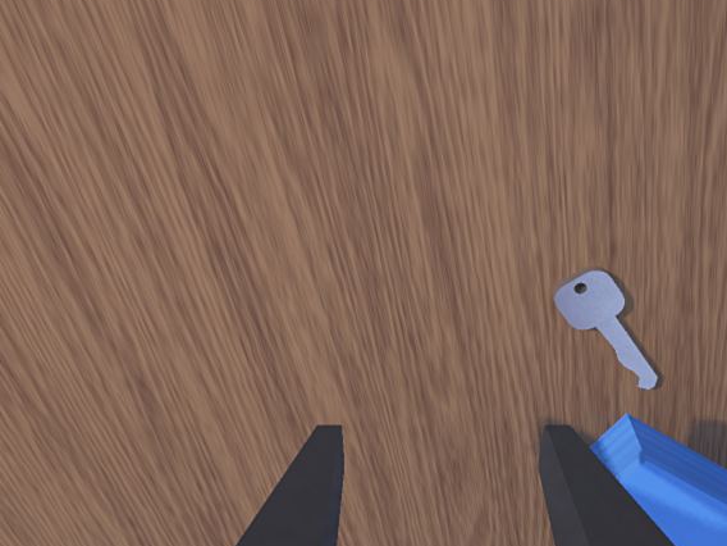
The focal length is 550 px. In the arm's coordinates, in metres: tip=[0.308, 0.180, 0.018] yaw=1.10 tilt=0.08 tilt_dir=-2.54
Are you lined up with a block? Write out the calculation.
Block: at (698, 496)
Where the gripper would land: (443, 337)
Offset right in the picture ≈ 0.086 m
Offset up in the picture ≈ -0.044 m
Picture right, in the arm's axes = (cos(yaw), sin(yaw)) = (cos(1.10), sin(1.10)) = (0.454, 0.891)
Picture up, in the arm's axes = (-sin(yaw), cos(yaw)) = (-0.891, 0.454)
Move = offset right · picture right + offset up · picture up = 0.086 · (0.454, 0.891) + (-0.044) · (-0.891, 0.454) = (0.078, 0.057) m
Goal = tip + move = (0.308, 0.180) + (0.078, 0.057) = (0.386, 0.237) m
Distance to move = √(0.078² + 0.057²) = 0.097 m
Lined up (within 0.02 m)? 0.097 ≥ 0.02, so no
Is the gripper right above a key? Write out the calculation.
Key: at (602, 314)
Where the gripper would land: (443, 337)
Offset right in the picture ≈ 0.050 m
Offset up in the picture ≈ 0.014 m
Picture right, in the arm's axes = (cos(yaw), sin(yaw)) = (cos(1.10), sin(1.10)) = (0.454, 0.891)
Picture up, in the arm's axes = (-sin(yaw), cos(yaw)) = (-0.891, 0.454)
Move = offset right · picture right + offset up · picture up = 0.050 · (0.454, 0.891) + 0.014 · (-0.891, 0.454) = (0.010, 0.051) m
Goal = tip + move = (0.308, 0.180) + (0.010, 0.051) = (0.318, 0.231) m
Distance to move = √(0.010² + 0.051²) = 0.052 m
Lined up (within 0.02 m)? 0.052 ≥ 0.02, so no
